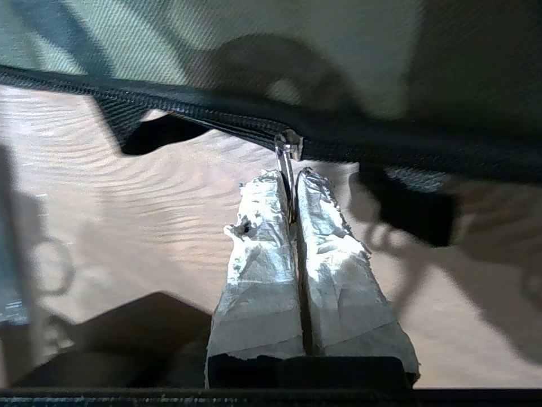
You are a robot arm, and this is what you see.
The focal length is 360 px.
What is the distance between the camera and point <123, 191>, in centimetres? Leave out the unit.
38.3
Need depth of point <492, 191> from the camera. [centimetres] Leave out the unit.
25.6
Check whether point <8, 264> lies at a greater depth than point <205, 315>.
yes
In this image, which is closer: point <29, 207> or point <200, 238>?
point <200, 238>
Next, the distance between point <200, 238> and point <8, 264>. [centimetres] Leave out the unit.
34.4
